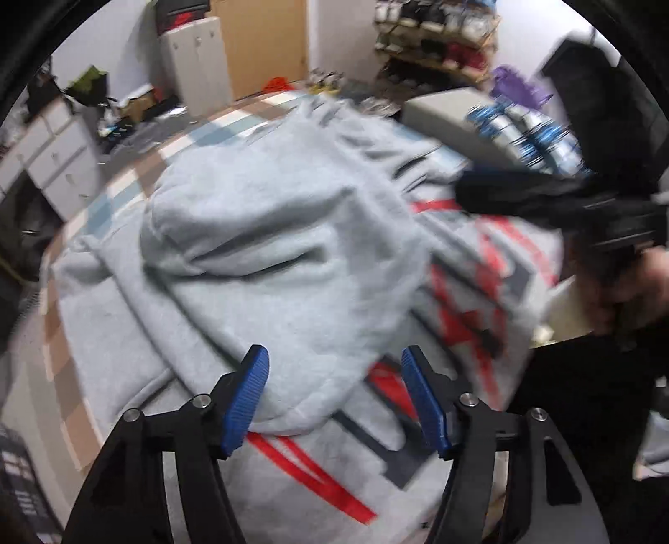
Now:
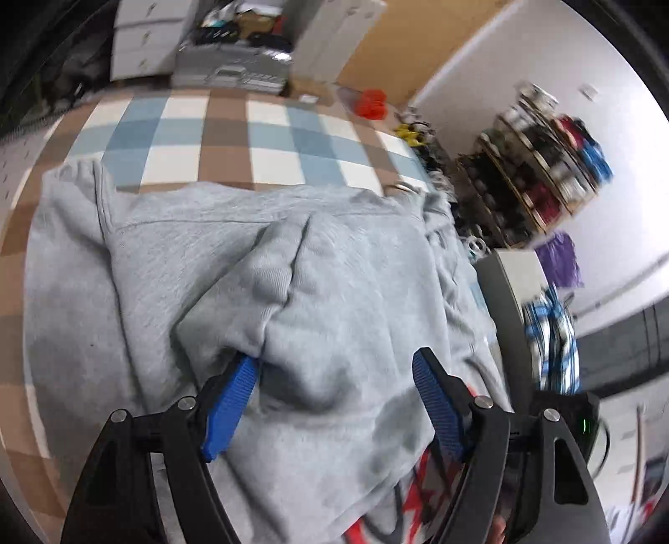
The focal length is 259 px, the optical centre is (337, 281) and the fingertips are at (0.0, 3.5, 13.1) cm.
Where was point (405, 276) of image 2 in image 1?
[305, 151]
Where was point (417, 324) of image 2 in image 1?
[331, 170]
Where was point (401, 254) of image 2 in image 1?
[294, 142]
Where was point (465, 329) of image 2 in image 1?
[393, 154]
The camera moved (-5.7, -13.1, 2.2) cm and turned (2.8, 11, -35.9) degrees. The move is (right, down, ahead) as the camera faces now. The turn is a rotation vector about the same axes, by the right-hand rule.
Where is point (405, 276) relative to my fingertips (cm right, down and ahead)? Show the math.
Match in image 1: (305, 151)
Lens distortion: too large to triangulate
Depth by eye ~ 21.8 cm
Right of the camera ~ 5.9 cm
Down from the camera ~ -0.4 cm
From the fingertips = (right, down, depth) - fingertips = (5.9, -0.4, 21.8) - (0.0, 3.5, 13.1) = (5.9, -3.9, 8.7) cm
Between the fingers? no
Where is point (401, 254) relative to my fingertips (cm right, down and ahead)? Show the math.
Match in image 1: (294, 142)
Lens distortion: too large to triangulate
Depth by eye ~ 22.2 cm
Right of the camera = (x - centre x) * depth / focal length = (401 - 337) * 22.2 / 259 = 5.5 cm
Down from the camera = (y - centre y) * depth / focal length = (254 - 281) * 22.2 / 259 = -2.3 cm
From the fingertips = (right, down, depth) - fingertips = (5.5, -2.3, 22.2) - (0.0, 3.5, 13.1) = (5.5, -5.8, 9.1) cm
Between the fingers? no
